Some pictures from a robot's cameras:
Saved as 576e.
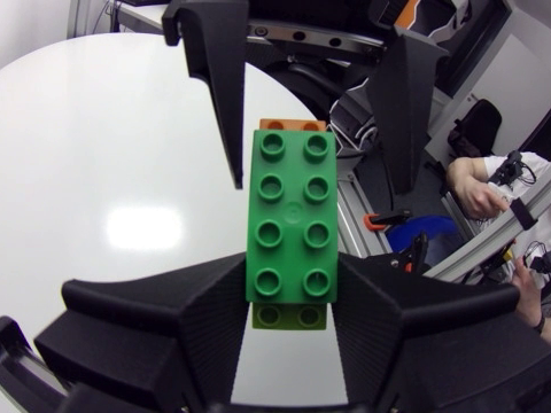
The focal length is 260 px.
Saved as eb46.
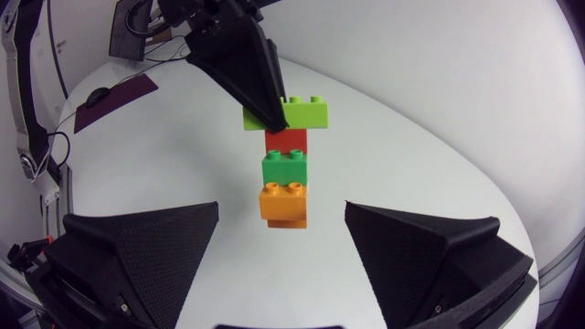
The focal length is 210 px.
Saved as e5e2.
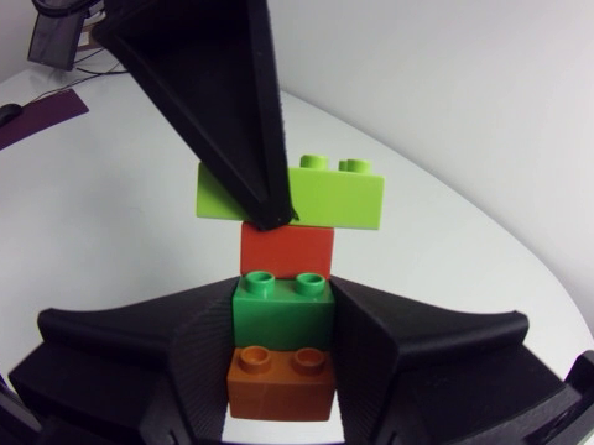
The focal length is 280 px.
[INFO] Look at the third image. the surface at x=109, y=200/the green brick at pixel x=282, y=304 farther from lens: the surface at x=109, y=200
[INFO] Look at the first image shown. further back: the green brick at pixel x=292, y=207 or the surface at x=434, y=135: the surface at x=434, y=135
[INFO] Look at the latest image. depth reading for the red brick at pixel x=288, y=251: 0.095 m
